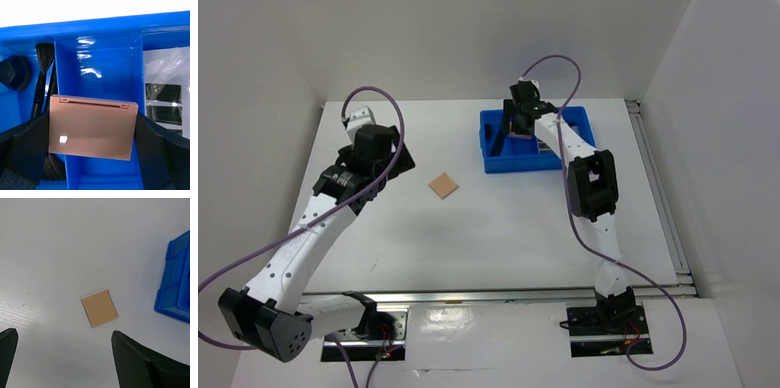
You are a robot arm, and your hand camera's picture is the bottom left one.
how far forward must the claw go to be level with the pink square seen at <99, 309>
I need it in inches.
7.2 in
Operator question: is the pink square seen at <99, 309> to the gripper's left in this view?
no
